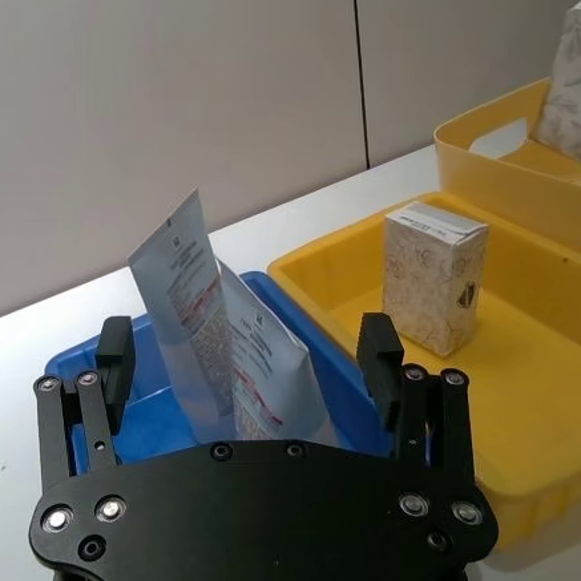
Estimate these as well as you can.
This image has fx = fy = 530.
1. How wide is the box at (434, 246), for grasping purposes? Tell me briefly.
The width of the box at (434, 246) is 0.06 m.
2. What is the depth value of the box at (434, 246)? Answer in a sentence.
The camera's distance to the box at (434, 246) comes out to 0.34 m.
